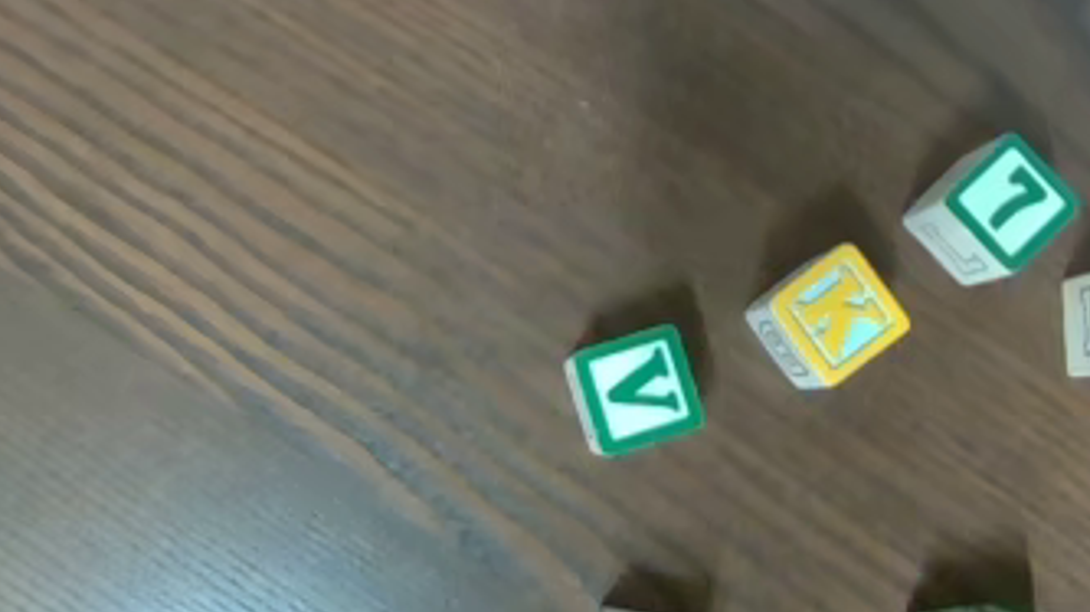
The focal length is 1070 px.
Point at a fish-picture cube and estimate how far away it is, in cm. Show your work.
Location: (829, 322)
Endpoints: (776, 358), (879, 282)
Span in the image = sqrt((879 - 776)^2 + (358 - 282)^2) = 128 px
Actual span ≈ 3.5 cm
Distance = focal length * actual span / span in the image = 1070 * 3.5 / 128 = 29.3 cm
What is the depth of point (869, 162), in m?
0.330
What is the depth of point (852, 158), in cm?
33.0
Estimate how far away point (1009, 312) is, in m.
0.329
